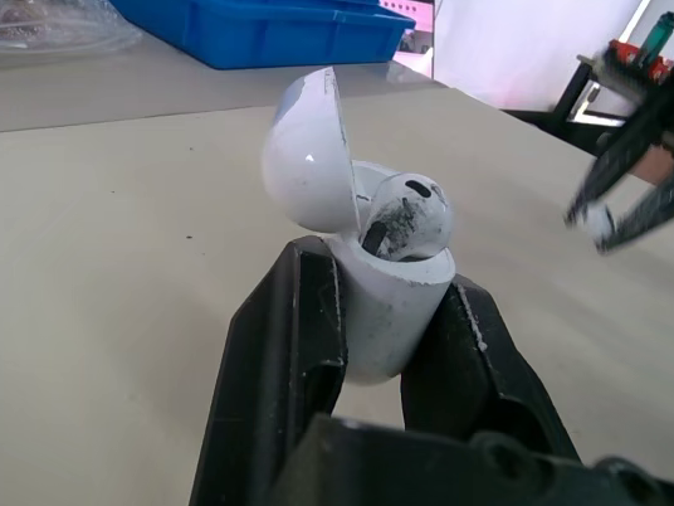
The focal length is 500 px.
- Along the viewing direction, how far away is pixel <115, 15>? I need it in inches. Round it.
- 15 inches
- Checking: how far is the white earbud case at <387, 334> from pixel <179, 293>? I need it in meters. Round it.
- 0.12 meters
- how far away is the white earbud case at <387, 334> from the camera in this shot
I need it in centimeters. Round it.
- 8 centimeters
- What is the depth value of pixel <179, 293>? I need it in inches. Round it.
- 7 inches
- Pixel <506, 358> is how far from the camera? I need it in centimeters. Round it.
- 7 centimeters
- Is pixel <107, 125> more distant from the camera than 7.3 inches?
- yes
